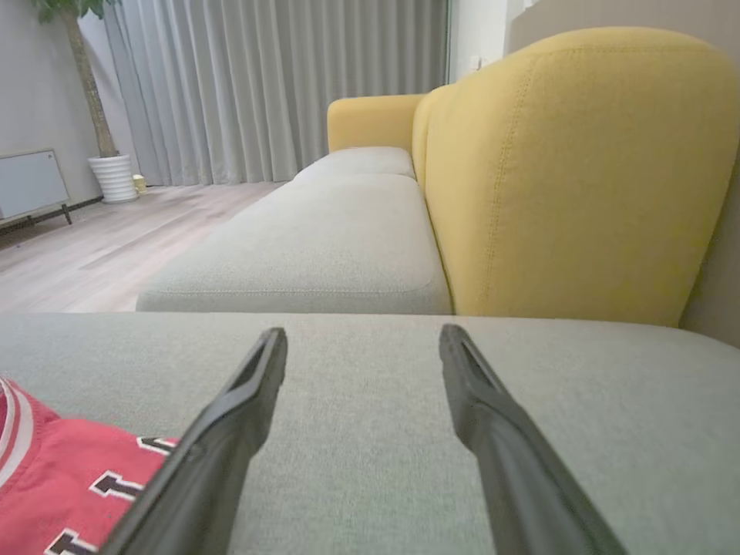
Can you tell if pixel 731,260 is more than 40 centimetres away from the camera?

yep

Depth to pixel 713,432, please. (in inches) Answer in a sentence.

Pixel 713,432 is at a depth of 10.6 inches.

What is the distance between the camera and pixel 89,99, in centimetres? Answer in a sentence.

Pixel 89,99 lies at roughly 298.3 centimetres from the camera.

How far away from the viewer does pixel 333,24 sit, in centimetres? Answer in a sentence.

In this image, the depth of pixel 333,24 is roughly 333.0 centimetres.

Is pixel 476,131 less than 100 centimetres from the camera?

yep

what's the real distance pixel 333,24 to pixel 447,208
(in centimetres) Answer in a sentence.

The vector from pixel 333,24 to pixel 447,208 has a length of 326.4 centimetres.

